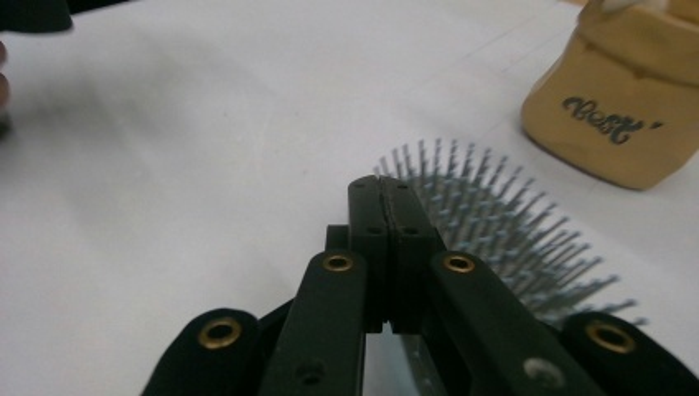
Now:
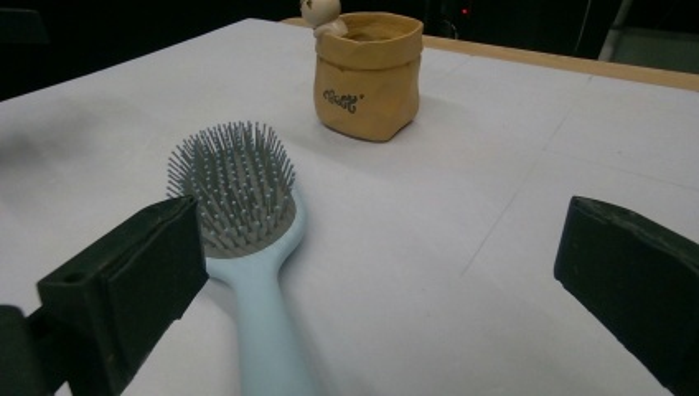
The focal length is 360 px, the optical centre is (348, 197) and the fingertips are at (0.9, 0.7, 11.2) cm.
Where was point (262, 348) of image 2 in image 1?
out of view
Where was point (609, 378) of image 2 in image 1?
out of view
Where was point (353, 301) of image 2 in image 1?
out of view
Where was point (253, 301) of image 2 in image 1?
out of view
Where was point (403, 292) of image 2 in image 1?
out of view
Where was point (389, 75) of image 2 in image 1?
out of view
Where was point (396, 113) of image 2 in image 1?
[685, 156]
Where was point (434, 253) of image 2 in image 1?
out of view
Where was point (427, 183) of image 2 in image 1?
out of view
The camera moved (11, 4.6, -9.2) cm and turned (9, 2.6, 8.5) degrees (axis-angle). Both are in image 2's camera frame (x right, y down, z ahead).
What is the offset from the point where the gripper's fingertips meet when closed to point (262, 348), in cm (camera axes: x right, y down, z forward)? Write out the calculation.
Same point in image 1: out of view, so can't triangulate
Depth ≈ 14.5 cm
Right of the camera = (x − centre x) × depth ÷ focal length = (262 − 348) × 14.5 ÷ 360 = -3.5 cm
Down from the camera = (y − centre y) × depth ÷ focal length = (348 − 197) × 14.5 ÷ 360 = 6.1 cm
From the fingertips = (right, down, depth) − fingertips = (-3.5, 6.1, 14.5) − (0.9, 0.7, 11.2) = (-4.4, 5.4, 3.3) cm
Between the fingers? no
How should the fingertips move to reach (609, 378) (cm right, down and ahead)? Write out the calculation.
Same point in image 1: out of view, so can't triangulate
Depth ≈ 13.8 cm
Right of the camera = (x − centre x) × depth ÷ focal length = (609 − 348) × 13.8 ÷ 360 = 10.0 cm
Down from the camera = (y − centre y) × depth ÷ focal length = (378 − 197) × 13.8 ÷ 360 = 6.9 cm
From the fingertips = (right, down, depth) − fingertips = (10.0, 6.9, 13.8) − (0.9, 0.7, 11.2) = (9.1, 6.2, 2.6) cm
Between the fingers? no
